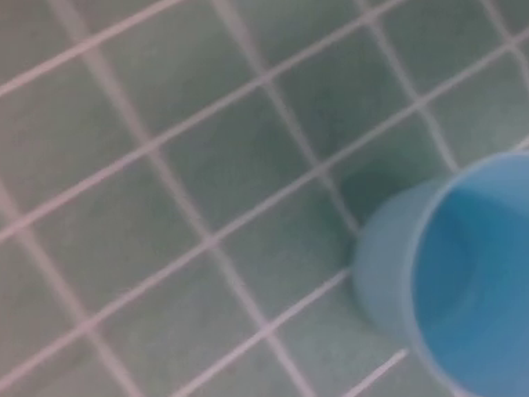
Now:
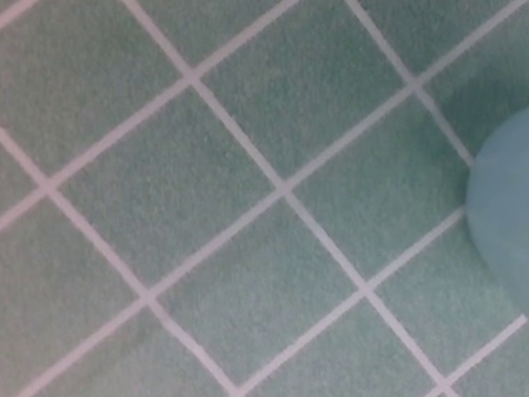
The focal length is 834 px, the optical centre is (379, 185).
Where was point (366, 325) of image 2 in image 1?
[264, 362]
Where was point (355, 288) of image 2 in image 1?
[258, 329]
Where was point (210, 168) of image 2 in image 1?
[152, 221]
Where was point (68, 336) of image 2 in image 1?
[13, 354]
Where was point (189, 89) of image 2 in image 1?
[145, 156]
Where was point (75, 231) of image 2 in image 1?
[32, 264]
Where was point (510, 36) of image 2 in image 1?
[393, 141]
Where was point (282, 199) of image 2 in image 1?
[207, 251]
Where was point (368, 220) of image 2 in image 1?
[275, 274]
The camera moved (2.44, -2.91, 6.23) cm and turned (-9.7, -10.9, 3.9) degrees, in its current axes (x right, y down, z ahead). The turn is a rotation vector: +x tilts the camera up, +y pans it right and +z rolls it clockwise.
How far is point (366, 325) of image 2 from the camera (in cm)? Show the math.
Match in image 1: (264, 362)
Lens distortion: small
Corrected for the turn = (264, 362) rotated by (9.7, 10.9, -3.9) degrees = (432, 219)
Parallax in y = 219 - 325 = -106 px
Pixels from centre = 219 - 185 = 34 px
Depth = (focal length × move down - pixels from centre × move ahead) / parallax = (834 × (-2.91) - 34 × 6.23) / (-106) = (-2426.94 - 211.82) / (-106) = -2638.76 / (-106) = 24.9 cm
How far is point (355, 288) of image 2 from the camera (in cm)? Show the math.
Match in image 1: (258, 329)
Lens distortion: small
Corrected for the turn = (258, 329) rotated by (9.7, 10.9, -3.9) degrees = (423, 188)
Parallax in y = 188 - 288 = -100 px
Pixels from centre = 188 - 185 = 3 px
Depth = (focal length × move down - pixels from centre × move ahead) / parallax = (834 × (-2.91) - 3 × 6.23) / (-100) = (-2426.94 - 18.69) / (-100) = -2445.63 / (-100) = 24.5 cm
